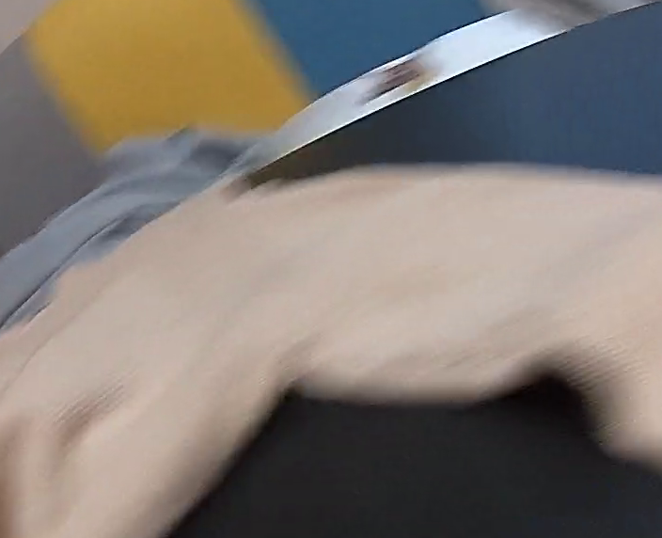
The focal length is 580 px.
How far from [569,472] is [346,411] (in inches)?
3.79

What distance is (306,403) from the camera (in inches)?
9.61

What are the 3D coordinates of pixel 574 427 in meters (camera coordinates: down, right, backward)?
(0.050, 0.083, -0.178)

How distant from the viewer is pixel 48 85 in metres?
1.003

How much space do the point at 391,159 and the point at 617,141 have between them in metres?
0.169

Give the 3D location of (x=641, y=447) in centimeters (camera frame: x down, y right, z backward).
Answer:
(5.1, 10.1, -15.9)

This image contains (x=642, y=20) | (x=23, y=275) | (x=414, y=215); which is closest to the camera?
(x=414, y=215)

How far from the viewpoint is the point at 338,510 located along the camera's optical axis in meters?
0.193

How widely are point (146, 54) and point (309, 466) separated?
94.9 cm

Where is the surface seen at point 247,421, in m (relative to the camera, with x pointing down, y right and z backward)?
(0.066, -0.036, -0.242)

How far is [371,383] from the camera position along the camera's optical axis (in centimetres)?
23.1

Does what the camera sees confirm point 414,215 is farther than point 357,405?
Yes

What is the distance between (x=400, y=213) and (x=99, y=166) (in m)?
0.894

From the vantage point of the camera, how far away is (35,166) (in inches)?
41.88

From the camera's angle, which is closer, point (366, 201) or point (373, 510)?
point (373, 510)

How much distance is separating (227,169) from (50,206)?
0.418 m

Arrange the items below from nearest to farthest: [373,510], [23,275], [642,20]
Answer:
[373,510] < [642,20] < [23,275]

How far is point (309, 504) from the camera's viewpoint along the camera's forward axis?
20.1 centimetres

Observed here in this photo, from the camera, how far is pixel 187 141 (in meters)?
0.933

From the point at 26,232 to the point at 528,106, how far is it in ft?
3.508

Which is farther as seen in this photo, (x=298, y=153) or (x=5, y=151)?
(x=5, y=151)

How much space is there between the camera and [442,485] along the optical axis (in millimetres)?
184

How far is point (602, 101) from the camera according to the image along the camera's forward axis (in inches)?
13.34
